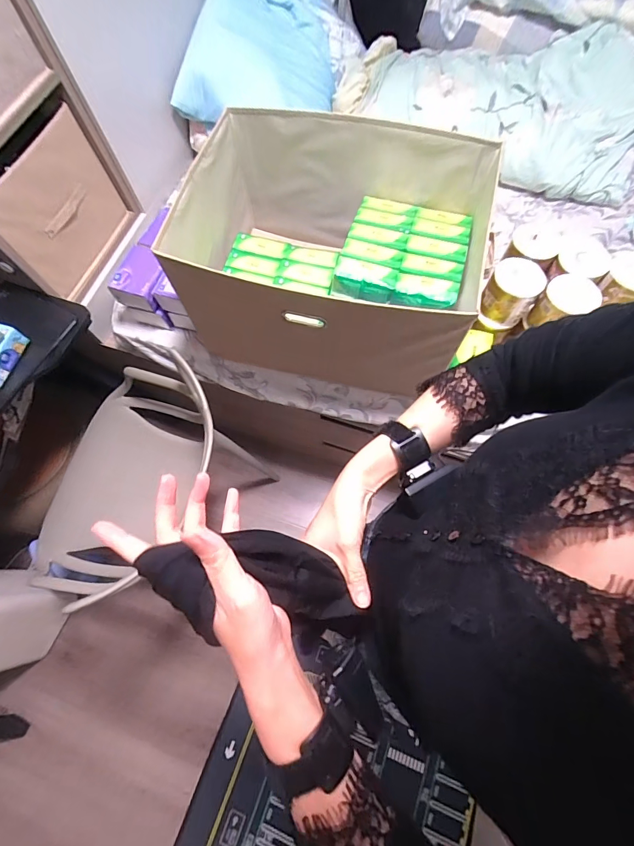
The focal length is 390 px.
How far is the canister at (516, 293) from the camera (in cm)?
85.1
